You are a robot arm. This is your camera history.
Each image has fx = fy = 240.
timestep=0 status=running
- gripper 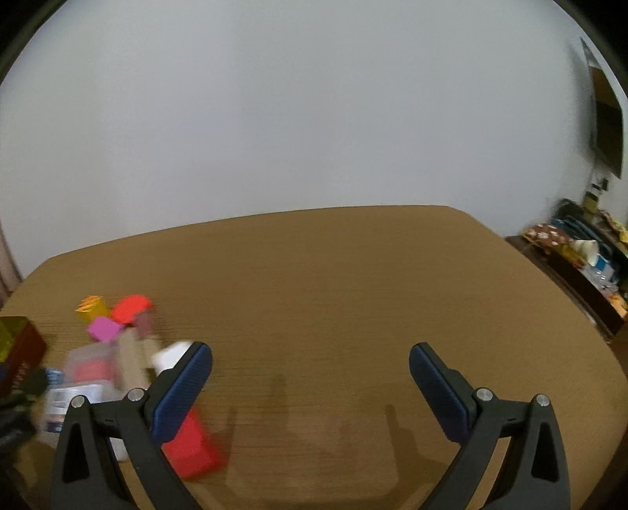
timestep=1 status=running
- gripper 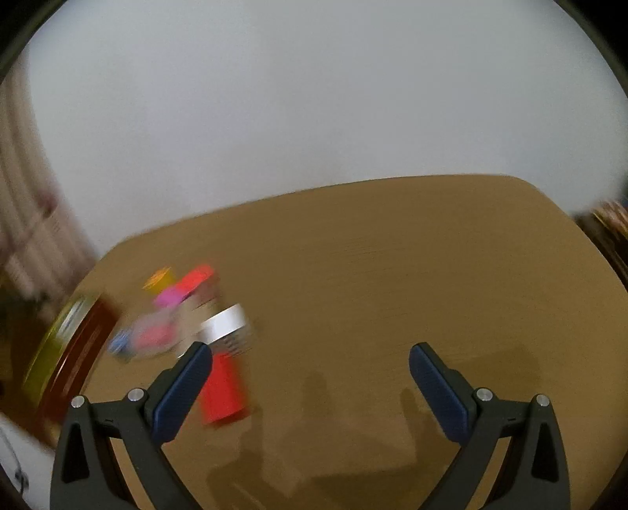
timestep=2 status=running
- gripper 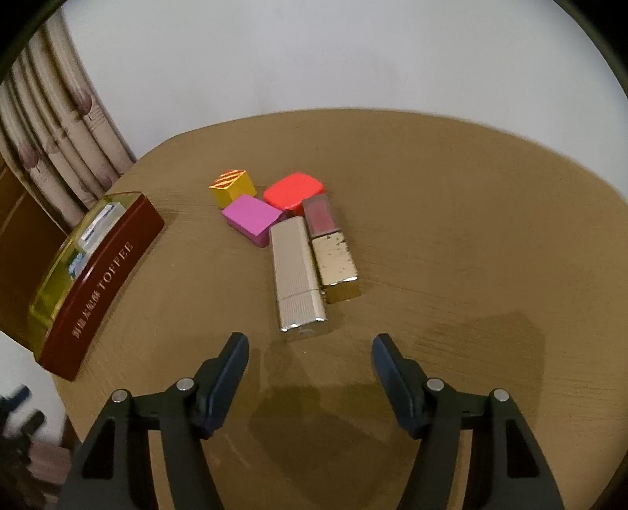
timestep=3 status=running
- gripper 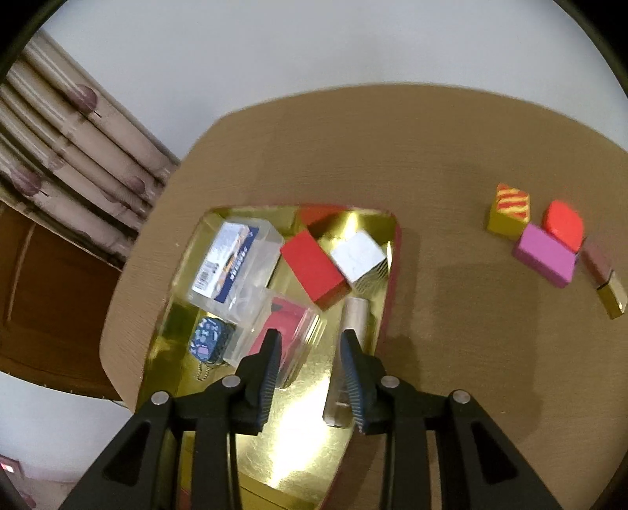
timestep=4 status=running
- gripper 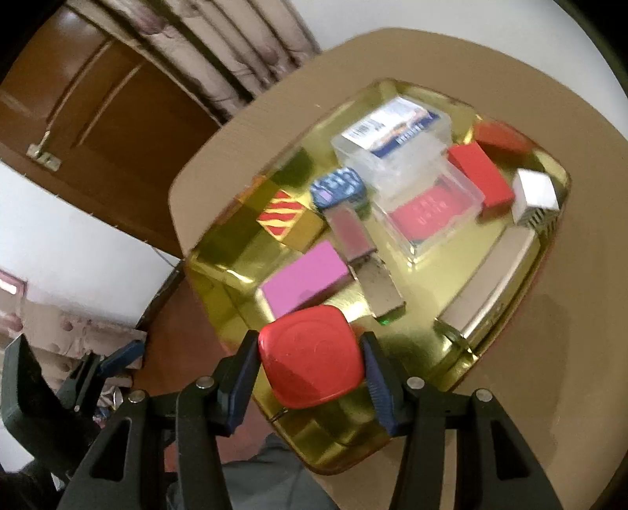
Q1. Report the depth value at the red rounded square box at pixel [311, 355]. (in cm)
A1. 10.0 centimetres.

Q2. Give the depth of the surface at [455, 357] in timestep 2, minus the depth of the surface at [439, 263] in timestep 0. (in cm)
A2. -14.8 centimetres.

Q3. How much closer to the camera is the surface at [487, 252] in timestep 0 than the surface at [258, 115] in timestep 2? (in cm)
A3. 13.8 centimetres.

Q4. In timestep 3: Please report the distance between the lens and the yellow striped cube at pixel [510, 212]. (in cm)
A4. 13.7 centimetres.

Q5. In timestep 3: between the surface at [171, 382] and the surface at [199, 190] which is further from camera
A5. The surface at [199, 190].

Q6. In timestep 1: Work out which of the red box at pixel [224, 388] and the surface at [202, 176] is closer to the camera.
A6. The red box at pixel [224, 388].

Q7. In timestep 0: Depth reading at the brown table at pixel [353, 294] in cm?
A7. 23.3 centimetres.

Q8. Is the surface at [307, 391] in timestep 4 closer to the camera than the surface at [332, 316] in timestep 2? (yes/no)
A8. Yes.

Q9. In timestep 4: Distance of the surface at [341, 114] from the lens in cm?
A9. 15.0 centimetres.

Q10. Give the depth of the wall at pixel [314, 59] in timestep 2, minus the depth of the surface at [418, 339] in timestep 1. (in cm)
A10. 14.4 centimetres.

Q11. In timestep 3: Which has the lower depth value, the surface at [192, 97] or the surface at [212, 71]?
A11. The surface at [212, 71].

